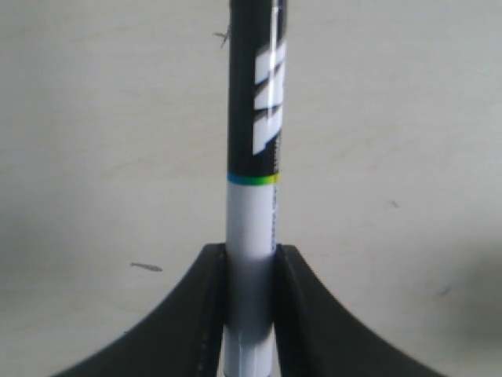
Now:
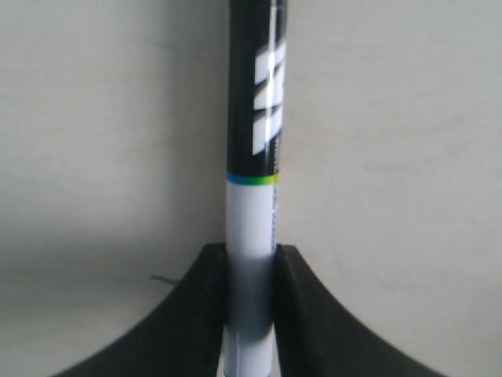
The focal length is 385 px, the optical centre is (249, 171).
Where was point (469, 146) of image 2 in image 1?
[348, 152]
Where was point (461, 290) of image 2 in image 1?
[358, 256]
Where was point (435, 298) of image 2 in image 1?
[341, 263]
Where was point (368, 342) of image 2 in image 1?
on the gripper
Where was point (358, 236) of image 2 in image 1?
[281, 221]
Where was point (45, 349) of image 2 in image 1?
[47, 333]
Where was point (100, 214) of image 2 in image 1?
[89, 220]
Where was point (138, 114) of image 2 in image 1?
[115, 144]
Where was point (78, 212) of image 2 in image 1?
[73, 220]
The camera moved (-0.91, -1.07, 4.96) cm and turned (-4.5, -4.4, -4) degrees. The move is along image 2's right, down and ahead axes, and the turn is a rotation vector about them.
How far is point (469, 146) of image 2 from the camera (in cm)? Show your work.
In image 1: (348, 152)
Lens distortion: small
Corrected for the turn = (348, 152) rotated by (4.5, 4.4, 4) degrees = (383, 129)
Parallax in x = 383 - 469 = -86 px
Pixels from centre = 383 - 249 = 134 px
Depth = (focal length * move right - pixels from centre * move ahead) / parallax = (385 * (-0.91) - 134 * 4.96) / (-86) = (-350.35 - 664.64) / (-86) = -1014.99 / (-86) = 11.8 cm
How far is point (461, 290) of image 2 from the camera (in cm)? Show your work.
In image 1: (358, 256)
Lens distortion: small
Corrected for the turn = (358, 256) rotated by (4.5, 4.4, 4) degrees = (384, 235)
Parallax in x = 384 - 461 = -77 px
Pixels from centre = 384 - 249 = 135 px
Depth = (focal length * move right - pixels from centre * move ahead) / parallax = (385 * (-0.91) - 135 * 4.96) / (-77) = (-350.35 - 669.6) / (-77) = -1019.95 / (-77) = 13.2 cm
